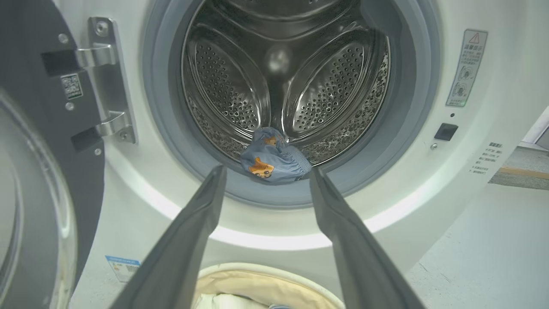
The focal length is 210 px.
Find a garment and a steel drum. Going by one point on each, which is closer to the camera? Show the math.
Garment: pixel (272, 157), depth ~ 37.0 cm
Steel drum: pixel (278, 73), depth ~ 58.4 cm
Comparison: 37.0 < 58.4
Closer: garment
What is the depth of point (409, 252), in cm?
37.0
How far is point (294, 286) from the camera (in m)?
0.350
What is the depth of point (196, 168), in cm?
30.1
